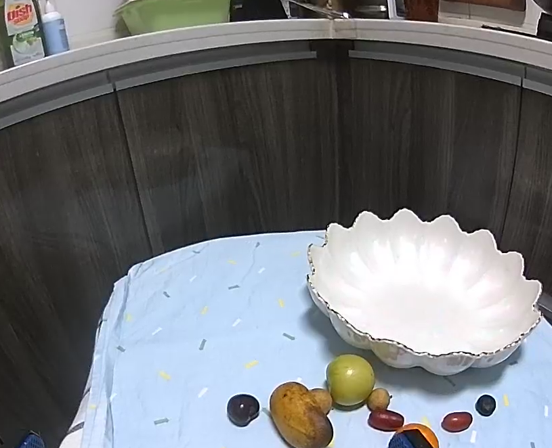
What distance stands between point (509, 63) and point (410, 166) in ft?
0.948

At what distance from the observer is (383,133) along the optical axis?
778 mm

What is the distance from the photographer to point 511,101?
1.799 feet

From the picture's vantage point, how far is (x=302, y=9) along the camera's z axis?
1.217 m

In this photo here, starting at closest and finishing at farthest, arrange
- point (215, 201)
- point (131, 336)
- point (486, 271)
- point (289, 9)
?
point (131, 336), point (486, 271), point (215, 201), point (289, 9)

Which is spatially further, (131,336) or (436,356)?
(131,336)

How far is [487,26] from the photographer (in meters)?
0.985

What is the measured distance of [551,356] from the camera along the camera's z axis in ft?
1.310

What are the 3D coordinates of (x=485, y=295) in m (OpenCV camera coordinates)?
(0.276, 0.079, 0.491)

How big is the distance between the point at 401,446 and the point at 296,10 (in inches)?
53.96

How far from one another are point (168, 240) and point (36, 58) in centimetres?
59.0

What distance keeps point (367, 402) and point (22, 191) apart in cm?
51.8

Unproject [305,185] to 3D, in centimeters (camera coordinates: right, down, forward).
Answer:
(6.1, -8.0, 86.3)

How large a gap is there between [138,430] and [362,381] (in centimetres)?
21.7

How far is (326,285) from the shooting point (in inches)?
19.28

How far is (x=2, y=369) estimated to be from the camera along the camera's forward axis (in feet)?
1.794

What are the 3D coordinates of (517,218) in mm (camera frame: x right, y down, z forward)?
(395, -29, 603)

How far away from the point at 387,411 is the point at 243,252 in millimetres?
350

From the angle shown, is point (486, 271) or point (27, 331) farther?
point (27, 331)

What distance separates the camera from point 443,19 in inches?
42.41

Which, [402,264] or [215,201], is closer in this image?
[402,264]

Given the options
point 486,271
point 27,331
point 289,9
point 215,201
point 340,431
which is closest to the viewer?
point 340,431

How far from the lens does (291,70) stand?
29.48 inches
